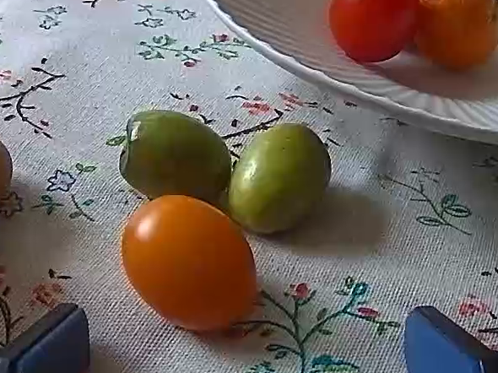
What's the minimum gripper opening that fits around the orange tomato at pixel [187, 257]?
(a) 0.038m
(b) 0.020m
(a)
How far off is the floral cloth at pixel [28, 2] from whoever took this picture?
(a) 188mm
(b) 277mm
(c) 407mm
(b)
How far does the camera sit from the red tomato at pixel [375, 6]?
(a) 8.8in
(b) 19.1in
(a)
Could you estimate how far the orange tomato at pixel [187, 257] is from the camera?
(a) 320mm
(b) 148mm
(b)
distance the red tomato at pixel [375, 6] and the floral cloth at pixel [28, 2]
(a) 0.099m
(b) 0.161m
(b)
